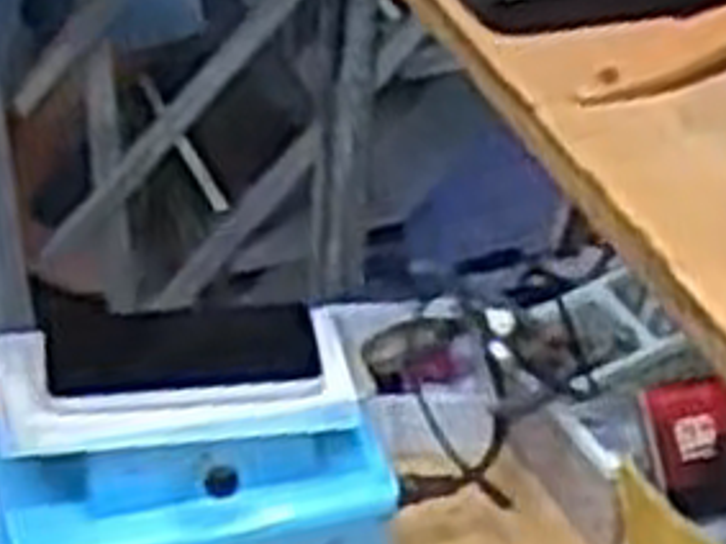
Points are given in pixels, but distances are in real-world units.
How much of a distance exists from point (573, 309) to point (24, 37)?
1.225 metres

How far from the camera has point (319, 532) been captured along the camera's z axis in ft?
3.552

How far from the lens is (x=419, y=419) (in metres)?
1.214

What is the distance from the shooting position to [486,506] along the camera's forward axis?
1169 millimetres

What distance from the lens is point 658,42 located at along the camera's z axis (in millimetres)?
802

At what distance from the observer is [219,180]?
2.237 meters

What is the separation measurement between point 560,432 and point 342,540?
154 millimetres

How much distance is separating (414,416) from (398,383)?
0.026 m

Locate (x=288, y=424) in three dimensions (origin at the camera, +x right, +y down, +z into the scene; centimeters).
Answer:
(-4.0, 8.2, 105.6)

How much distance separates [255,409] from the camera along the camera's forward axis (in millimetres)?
1048

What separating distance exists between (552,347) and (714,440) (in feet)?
0.484

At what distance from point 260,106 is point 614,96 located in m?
1.508

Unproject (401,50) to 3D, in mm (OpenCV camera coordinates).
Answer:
(40, -230, 1997)

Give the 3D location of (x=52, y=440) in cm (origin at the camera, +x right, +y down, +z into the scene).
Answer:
(-16.3, 8.8, 104.1)

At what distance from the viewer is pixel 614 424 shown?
115.6cm

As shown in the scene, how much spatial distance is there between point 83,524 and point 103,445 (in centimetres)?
4.6

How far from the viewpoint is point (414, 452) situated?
4.000ft

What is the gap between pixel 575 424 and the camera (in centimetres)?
115.3
